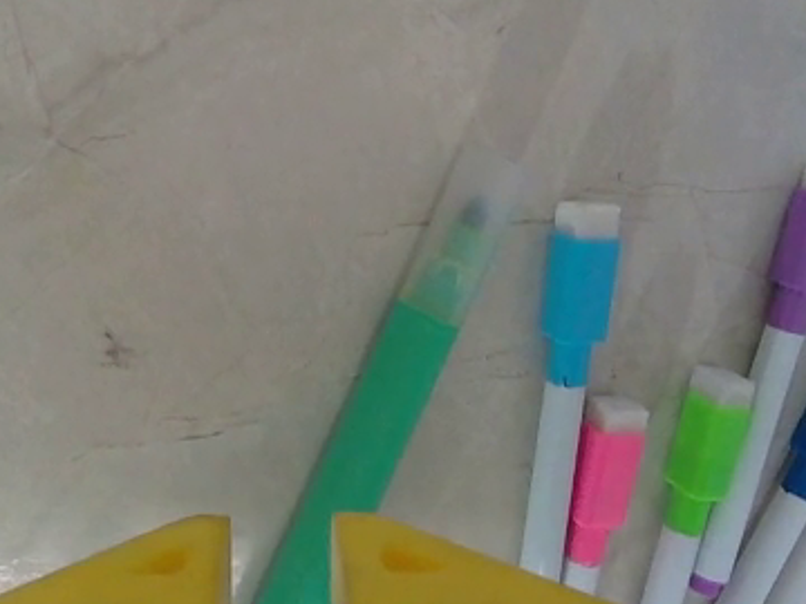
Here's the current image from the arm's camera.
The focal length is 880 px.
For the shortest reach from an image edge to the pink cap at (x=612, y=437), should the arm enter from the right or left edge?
right
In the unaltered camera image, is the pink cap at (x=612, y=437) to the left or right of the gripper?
right
